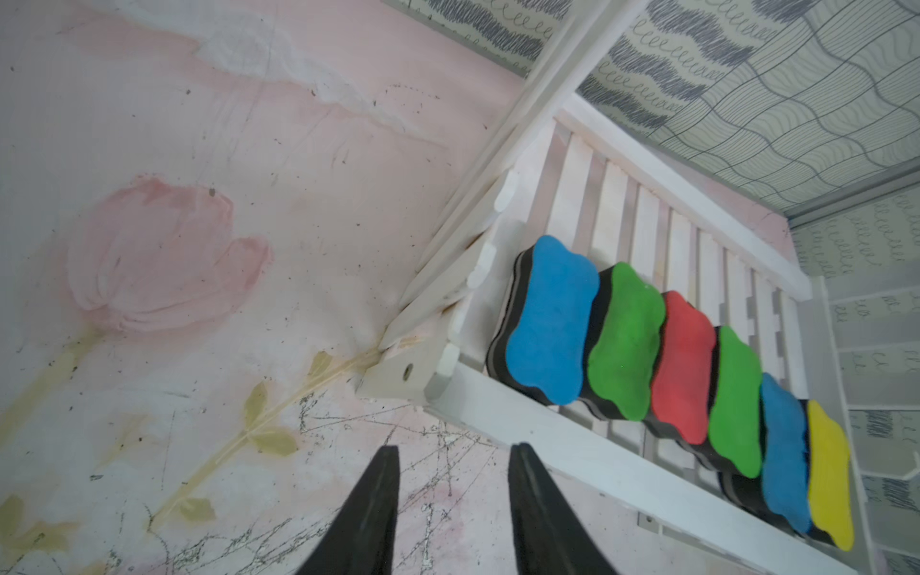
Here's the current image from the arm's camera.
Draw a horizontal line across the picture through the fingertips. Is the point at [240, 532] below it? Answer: Yes
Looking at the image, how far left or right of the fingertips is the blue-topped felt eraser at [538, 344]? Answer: Right by 3.6 cm
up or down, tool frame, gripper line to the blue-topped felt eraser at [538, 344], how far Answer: Up by 0.3 cm
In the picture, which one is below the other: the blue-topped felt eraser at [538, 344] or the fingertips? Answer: The fingertips
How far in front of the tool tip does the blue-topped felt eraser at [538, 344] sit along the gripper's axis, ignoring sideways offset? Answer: ~4.9 cm
